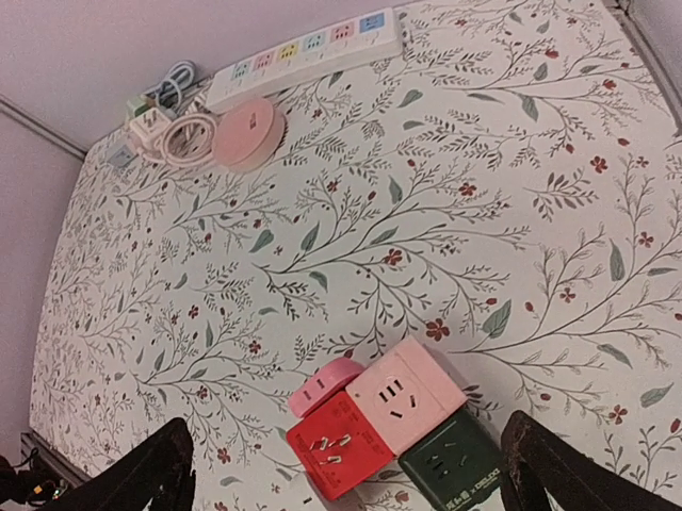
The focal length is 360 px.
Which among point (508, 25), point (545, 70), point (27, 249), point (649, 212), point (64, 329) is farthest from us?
point (27, 249)

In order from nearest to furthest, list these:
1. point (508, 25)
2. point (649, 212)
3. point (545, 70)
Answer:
point (649, 212) < point (545, 70) < point (508, 25)

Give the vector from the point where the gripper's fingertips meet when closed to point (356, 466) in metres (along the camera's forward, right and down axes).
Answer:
(0.119, 0.008, 0.088)

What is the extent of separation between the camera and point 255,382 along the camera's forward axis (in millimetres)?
337

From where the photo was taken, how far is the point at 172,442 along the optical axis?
0.269ft

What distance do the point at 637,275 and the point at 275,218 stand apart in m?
0.355

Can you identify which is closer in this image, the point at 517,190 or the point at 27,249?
the point at 517,190

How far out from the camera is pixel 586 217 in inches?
10.05

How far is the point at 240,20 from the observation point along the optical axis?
468 mm

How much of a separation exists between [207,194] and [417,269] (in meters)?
0.304

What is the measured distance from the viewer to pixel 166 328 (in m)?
0.414

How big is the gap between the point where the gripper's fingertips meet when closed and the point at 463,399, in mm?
139

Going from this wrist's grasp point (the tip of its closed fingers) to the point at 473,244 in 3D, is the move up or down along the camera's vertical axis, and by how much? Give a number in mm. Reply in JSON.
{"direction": "up", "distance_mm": 61}

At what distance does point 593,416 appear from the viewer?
0.677 ft

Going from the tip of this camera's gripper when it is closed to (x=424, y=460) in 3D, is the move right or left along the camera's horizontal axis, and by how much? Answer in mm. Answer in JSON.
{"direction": "right", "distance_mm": 50}

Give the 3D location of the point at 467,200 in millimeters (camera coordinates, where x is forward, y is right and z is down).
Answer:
(306, 110, -47)

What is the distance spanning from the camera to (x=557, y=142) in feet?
0.936

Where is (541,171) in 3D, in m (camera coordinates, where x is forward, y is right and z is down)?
(0.285, 0.177, -0.073)

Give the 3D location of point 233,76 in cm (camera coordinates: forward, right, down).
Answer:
(48.8, -16.4, -26.8)

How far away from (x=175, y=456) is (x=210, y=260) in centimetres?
35.6

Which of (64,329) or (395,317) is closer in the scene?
(395,317)

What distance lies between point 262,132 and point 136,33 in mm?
348

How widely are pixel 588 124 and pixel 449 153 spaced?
0.475 ft

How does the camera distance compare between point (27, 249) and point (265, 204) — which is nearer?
point (265, 204)

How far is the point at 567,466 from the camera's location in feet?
0.194

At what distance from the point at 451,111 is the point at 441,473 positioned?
32.5 cm

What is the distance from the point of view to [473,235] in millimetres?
294
